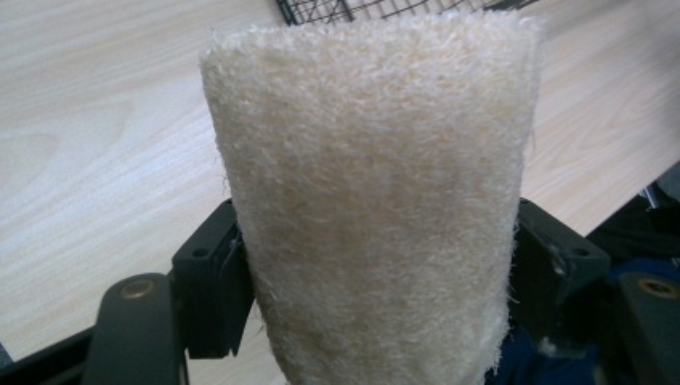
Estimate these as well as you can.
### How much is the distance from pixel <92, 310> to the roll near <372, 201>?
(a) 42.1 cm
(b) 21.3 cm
(b) 21.3 cm

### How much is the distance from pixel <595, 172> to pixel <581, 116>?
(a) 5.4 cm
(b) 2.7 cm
(a) 5.4 cm

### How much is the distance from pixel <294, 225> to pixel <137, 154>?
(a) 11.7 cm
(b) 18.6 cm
(b) 18.6 cm

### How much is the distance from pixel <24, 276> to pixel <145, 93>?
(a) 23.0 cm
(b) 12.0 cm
(b) 12.0 cm

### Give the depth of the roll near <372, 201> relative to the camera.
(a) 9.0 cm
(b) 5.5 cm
(b) 5.5 cm

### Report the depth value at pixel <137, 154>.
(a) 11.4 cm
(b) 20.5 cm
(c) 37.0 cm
(b) 20.5 cm

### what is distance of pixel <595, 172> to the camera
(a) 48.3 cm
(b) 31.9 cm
(b) 31.9 cm

